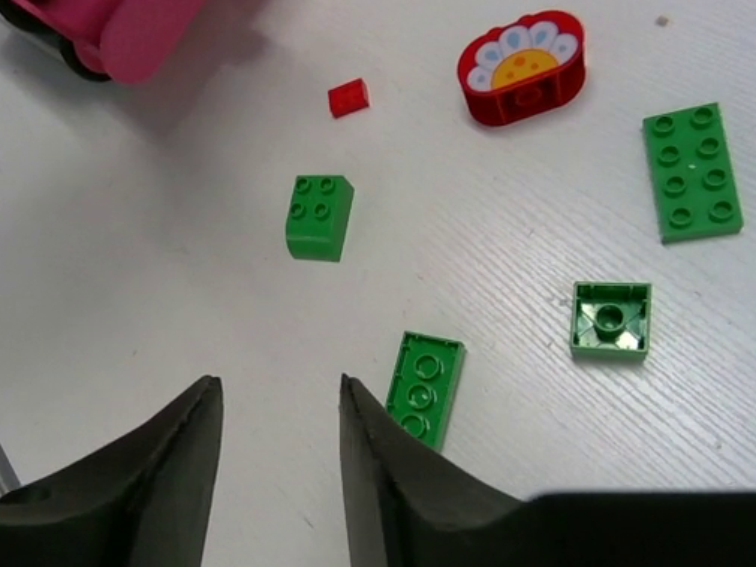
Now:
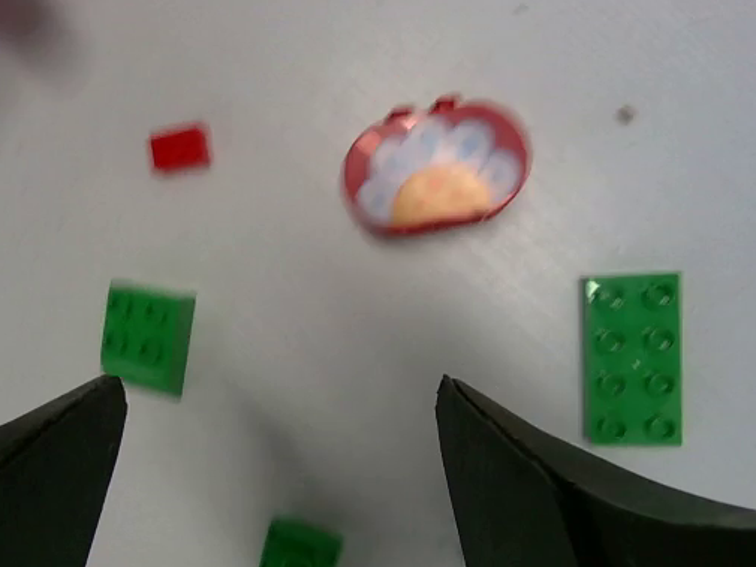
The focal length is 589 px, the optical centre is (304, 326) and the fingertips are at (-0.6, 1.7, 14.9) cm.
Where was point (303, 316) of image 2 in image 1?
[431, 187]
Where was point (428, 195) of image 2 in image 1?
[515, 69]
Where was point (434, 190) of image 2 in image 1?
[520, 65]
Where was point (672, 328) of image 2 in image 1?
[717, 137]
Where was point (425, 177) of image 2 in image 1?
[513, 59]
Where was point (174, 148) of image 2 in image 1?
[344, 94]
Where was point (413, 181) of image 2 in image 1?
[505, 63]
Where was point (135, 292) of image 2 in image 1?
[313, 176]
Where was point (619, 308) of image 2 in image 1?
[671, 131]
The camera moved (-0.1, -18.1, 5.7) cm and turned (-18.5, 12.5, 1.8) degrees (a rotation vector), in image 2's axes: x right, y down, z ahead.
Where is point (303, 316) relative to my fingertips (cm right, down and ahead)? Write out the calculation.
In image 1: (431, 187)
Lens distortion: small
With the camera's turn undone = (431, 187) rotated by (18.5, -12.5, -1.8) degrees = (300, -36)
Shift in y = -36 − 316 = -352 px
Pixels from centre = -36 − 326 = -362 px
Depth = (focal length × move down − pixels from centre × move ahead) / shift = (589 × (-18.1) − (-362) × 5.7) / (-352) = (-10660.9 − (-2063.4)) / (-352) = -8597.5 / (-352) = 24.4 cm
Right of the camera = (x − centre x) × depth / focal length = (303 − 304) × 24.4 / 589 = 0.0 cm
Down from the camera = (y − centre y) × depth / focal length = (316 − 326) × 24.4 / 589 = -0.4 cm
Offset = (right, down, depth) − fingertips = (0.0, -0.4, 24.4) − (-0.6, 1.7, 14.9) = (0.6, -2.1, 9.5) cm
Would closing now pinch that exact spot? no
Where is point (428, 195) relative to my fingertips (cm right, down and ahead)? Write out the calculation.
In image 1: (515, 69)
Lens distortion: small
With the camera's turn undone = (515, 69) rotated by (18.5, -12.5, -1.8) degrees = (396, -186)
Shift in y = -186 − 195 = -381 px
Pixels from centre = -186 − 326 = -512 px
Depth = (focal length × move down − pixels from centre × move ahead) / shift = (589 × (-18.1) − (-512) × 5.7) / (-381) = (-10660.9 − (-2918.4)) / (-381) = -7742.5 / (-381) = 20.3 cm
Right of the camera = (x − centre x) × depth / focal length = (428 − 304) × 20.3 / 589 = 4.3 cm
Down from the camera = (y − centre y) × depth / focal length = (195 − 326) × 20.3 / 589 = -4.5 cm
Offset = (right, down, depth) − fingertips = (4.3, -4.5, 20.3) − (-0.6, 1.7, 14.9) = (4.9, -6.2, 5.4) cm
Would closing now pinch that exact spot? no
